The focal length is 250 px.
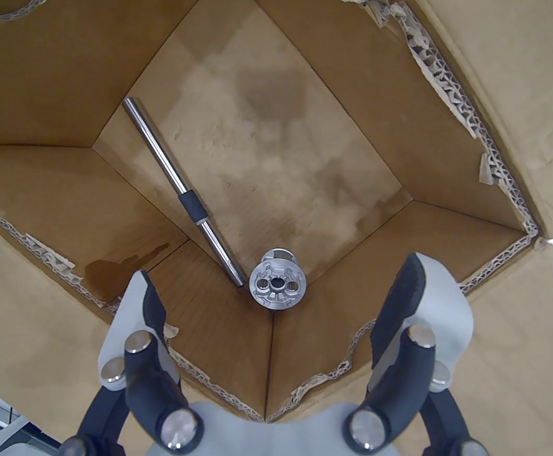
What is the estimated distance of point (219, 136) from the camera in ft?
0.902

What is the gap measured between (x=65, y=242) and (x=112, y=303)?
54 mm

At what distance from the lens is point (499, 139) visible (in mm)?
115

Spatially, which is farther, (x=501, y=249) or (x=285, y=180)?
(x=285, y=180)

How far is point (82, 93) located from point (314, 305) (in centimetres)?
28.9

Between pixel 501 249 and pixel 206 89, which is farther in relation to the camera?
pixel 206 89

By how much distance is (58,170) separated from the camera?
0.218 meters

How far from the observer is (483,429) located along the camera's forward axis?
0.152 metres

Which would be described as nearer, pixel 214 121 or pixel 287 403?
pixel 287 403

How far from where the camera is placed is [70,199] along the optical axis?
0.207 metres

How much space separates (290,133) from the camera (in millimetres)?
271

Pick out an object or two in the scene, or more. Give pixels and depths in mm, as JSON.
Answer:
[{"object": "brown cardboard box", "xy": [428, 100], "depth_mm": 134}, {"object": "round silver metal hub", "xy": [277, 285], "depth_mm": 256}, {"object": "dark collar", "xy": [183, 194], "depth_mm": 275}]

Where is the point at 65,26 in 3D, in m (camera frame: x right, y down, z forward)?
(-0.139, -0.132, 0.163)

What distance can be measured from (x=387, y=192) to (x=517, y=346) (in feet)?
0.591

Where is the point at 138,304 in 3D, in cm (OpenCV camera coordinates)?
(-5.2, 2.9, 9.6)

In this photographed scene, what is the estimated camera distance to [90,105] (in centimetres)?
23.9

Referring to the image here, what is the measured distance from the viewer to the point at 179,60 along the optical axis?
10.15 inches

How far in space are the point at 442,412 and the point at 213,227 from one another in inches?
10.44
